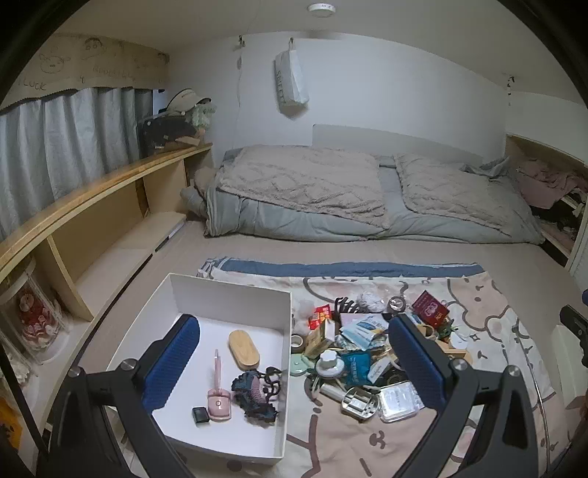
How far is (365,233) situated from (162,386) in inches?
31.06

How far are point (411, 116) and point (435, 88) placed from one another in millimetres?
245

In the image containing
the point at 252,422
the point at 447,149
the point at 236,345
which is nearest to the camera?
the point at 252,422

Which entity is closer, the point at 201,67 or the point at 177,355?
the point at 177,355

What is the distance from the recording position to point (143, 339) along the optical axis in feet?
0.99

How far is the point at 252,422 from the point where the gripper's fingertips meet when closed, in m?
0.27

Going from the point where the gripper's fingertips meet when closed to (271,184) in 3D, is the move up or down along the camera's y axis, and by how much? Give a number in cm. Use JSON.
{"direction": "up", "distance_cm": 27.3}

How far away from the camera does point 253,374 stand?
32.8cm

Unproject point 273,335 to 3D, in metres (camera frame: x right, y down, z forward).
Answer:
(-0.035, 0.164, 0.431)

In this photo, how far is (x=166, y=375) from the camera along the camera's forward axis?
71 millimetres

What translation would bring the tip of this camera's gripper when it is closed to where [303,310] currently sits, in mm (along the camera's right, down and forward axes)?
(24, 78, 309)

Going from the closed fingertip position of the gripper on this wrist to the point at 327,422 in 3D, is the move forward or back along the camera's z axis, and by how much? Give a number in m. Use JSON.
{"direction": "forward", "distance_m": 0.145}

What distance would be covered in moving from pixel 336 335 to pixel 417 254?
50.4 cm

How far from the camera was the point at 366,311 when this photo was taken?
0.45 metres

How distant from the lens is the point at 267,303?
413mm

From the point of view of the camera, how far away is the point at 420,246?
0.75 m

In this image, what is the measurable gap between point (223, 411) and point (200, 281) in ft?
0.77

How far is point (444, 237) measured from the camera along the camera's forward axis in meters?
0.78

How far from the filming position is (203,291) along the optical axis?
408 mm

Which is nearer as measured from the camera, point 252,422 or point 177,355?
point 177,355

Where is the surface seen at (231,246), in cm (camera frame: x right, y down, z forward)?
(-19.5, -2.3, 72.7)

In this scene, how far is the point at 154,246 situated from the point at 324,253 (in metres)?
0.56

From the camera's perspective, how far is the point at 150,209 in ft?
2.91

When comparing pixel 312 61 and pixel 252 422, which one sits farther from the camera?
pixel 312 61

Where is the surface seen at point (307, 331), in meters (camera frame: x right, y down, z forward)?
(0.031, 0.152, 0.426)

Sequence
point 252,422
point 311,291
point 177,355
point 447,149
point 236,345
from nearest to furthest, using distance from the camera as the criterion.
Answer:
point 177,355, point 252,422, point 236,345, point 311,291, point 447,149

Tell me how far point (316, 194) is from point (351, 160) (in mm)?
275
